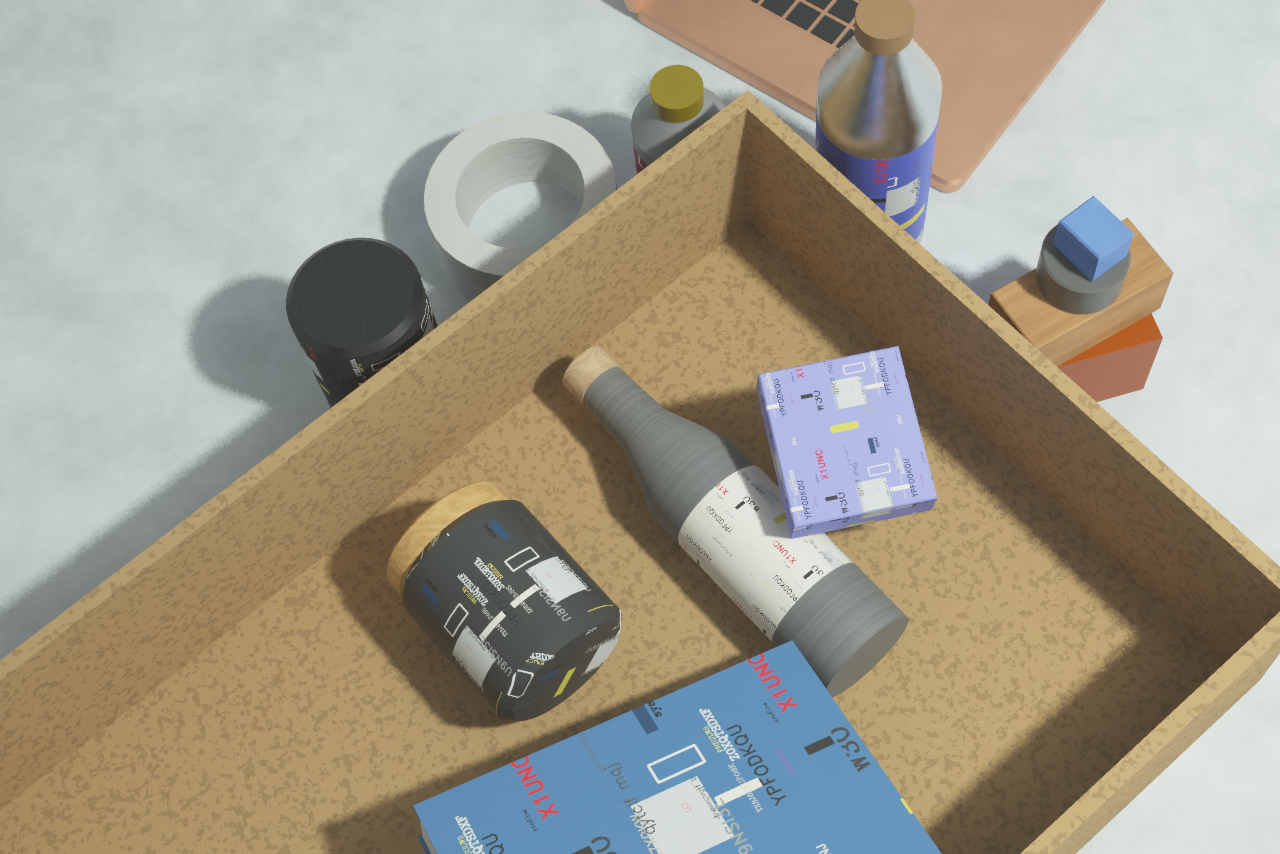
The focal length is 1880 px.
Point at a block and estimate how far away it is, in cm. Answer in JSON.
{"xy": [1093, 238], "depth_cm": 94.1}
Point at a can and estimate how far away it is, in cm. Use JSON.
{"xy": [356, 311], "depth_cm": 99.9}
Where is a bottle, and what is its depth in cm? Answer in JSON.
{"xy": [882, 112], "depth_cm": 97.9}
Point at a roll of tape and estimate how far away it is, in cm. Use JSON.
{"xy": [498, 168], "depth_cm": 113.7}
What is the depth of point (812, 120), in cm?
116.3
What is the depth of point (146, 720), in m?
1.022
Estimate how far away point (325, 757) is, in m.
1.006
